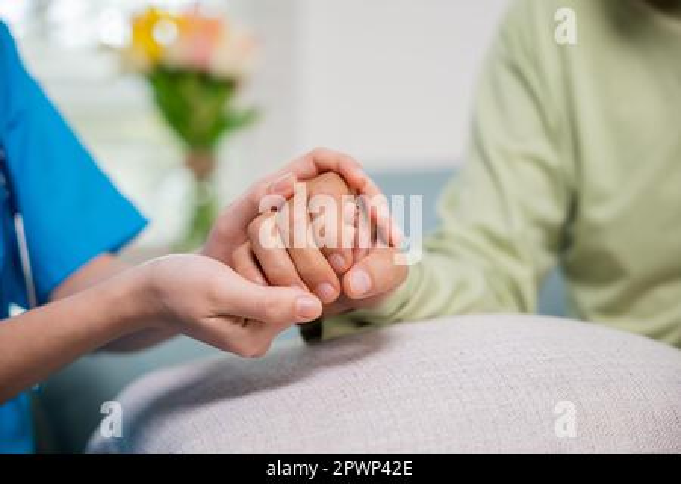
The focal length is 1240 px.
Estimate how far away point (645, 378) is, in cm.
99.1
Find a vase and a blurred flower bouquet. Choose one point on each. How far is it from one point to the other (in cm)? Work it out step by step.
Vase: pixel (200, 200), depth ≈ 224.3 cm
Blurred flower bouquet: pixel (194, 93), depth ≈ 213.5 cm
Gap in the image plane ≈ 18.1 cm
Depth gap = 224.3 − 213.5 = 10.8 cm
Straight-line distance = √(gap in the image plane² + depth gap²) = √(18.1² + 10.8²) = 21.1 cm
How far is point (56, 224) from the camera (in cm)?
120.8
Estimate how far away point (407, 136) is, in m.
2.345
